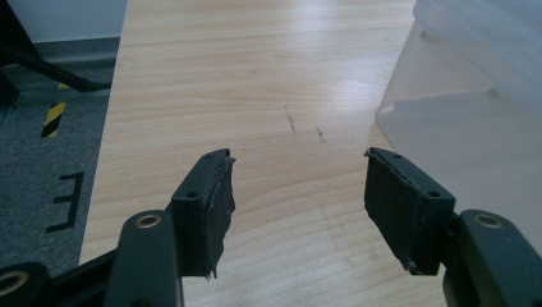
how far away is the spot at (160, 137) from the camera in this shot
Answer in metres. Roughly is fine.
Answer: Around 0.22 m.
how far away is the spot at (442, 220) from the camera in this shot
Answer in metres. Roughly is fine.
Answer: 0.07 m or so.
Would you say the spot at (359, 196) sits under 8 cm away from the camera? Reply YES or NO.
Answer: NO
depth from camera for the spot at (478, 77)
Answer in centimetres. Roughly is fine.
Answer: It's about 15 cm away.
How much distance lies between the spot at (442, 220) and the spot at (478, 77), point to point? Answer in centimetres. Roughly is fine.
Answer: Roughly 11 cm in a straight line.
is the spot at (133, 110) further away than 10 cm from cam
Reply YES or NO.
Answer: YES
